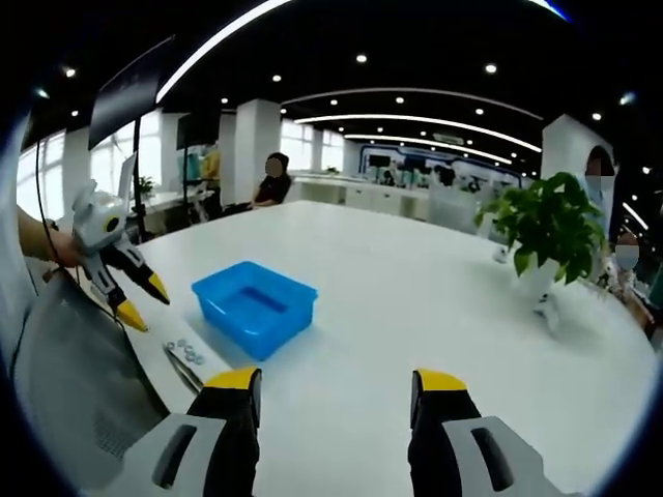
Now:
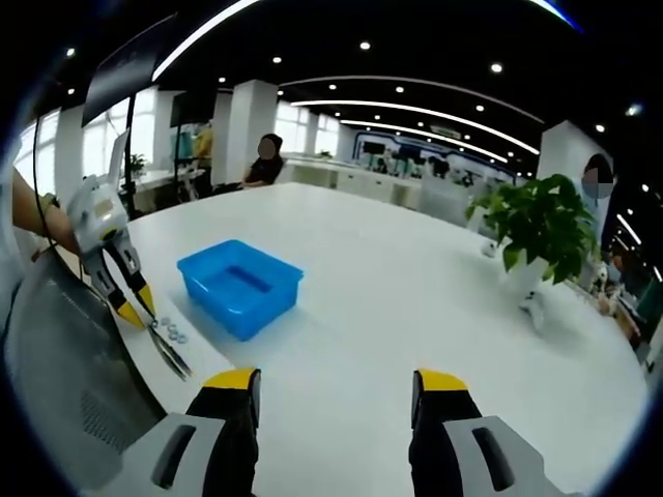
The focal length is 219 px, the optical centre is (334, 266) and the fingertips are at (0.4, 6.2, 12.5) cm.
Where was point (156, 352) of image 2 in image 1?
[173, 372]
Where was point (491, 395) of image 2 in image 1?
[500, 399]
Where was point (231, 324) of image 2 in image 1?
[248, 345]
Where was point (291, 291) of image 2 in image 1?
[307, 310]
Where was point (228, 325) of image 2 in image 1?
[245, 346]
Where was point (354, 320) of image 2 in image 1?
[369, 336]
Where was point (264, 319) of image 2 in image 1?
[281, 339]
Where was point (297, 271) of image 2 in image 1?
[312, 291]
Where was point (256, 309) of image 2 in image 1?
[272, 329]
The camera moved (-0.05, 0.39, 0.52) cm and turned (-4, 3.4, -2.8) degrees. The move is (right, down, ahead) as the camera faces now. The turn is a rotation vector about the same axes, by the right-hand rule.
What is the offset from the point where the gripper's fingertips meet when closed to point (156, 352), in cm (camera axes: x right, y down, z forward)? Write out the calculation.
In image 1: (173, 372)
Lens distortion: too large to triangulate
Estimated depth ≈ 18.6 cm
Right of the camera ≈ -21.8 cm
Down from the camera ≈ 10.5 cm
Offset = (right, down, depth) - fingertips = (-21.8, 10.5, 18.6) - (0.4, 6.2, 12.5) = (-22.2, 4.3, 6.1) cm
Between the fingers? no
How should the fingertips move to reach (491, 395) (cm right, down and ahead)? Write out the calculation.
In image 1: (500, 399)
Lens distortion: too large to triangulate
Estimated depth ≈ 19.4 cm
Right of the camera ≈ 20.5 cm
Down from the camera ≈ 16.8 cm
Offset = (right, down, depth) - fingertips = (20.5, 16.8, 19.4) - (0.4, 6.2, 12.5) = (20.1, 10.6, 6.9) cm
Between the fingers? no
